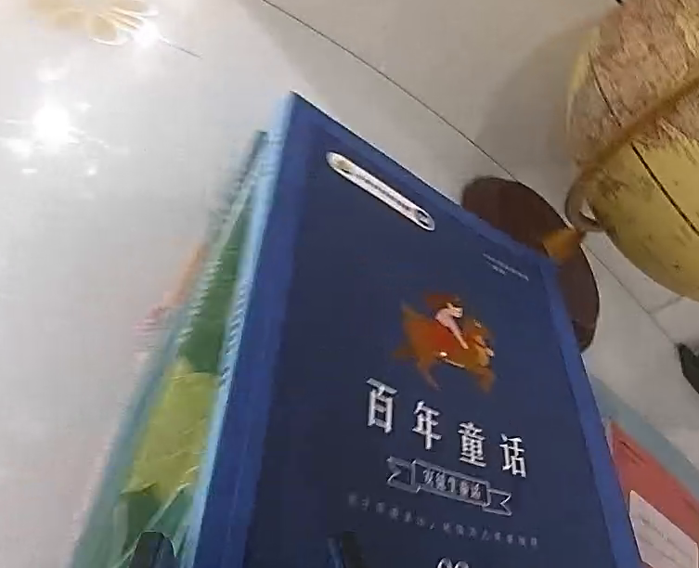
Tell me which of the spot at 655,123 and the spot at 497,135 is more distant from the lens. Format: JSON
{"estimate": "spot at 497,135"}
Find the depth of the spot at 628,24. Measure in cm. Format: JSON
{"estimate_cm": 24.7}
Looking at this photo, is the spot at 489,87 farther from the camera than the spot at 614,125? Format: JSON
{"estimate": true}
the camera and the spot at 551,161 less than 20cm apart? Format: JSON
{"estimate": false}
